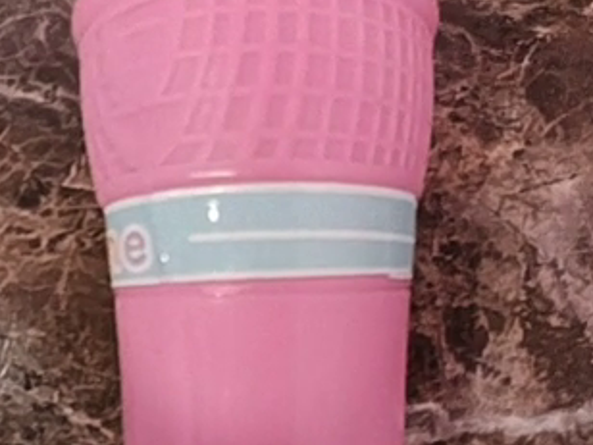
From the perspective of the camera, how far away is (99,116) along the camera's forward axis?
0.068 metres

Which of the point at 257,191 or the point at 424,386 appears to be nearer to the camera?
the point at 257,191

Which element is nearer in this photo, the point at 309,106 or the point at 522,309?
the point at 309,106

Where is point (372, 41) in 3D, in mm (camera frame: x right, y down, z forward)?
(8, -19, 66)

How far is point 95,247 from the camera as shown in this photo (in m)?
0.099

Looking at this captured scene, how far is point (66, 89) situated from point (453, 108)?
64 mm

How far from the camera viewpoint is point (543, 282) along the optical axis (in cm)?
10.4

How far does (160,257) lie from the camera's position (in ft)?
0.212

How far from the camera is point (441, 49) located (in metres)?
0.108

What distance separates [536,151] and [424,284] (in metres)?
0.030

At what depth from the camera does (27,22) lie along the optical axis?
0.103 m

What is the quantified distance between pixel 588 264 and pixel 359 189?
0.197 ft

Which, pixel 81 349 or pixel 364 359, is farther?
pixel 81 349

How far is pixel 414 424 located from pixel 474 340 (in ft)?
0.054

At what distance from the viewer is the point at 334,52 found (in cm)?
6.4

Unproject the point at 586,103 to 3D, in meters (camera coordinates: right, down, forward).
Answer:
(0.052, -0.021, 0.109)

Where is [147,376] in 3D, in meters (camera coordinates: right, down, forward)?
(-0.016, 0.016, 0.068)

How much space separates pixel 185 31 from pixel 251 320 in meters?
0.029

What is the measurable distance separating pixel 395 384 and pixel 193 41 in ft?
0.138

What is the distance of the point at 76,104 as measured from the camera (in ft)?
0.334

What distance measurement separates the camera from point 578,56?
0.110 m
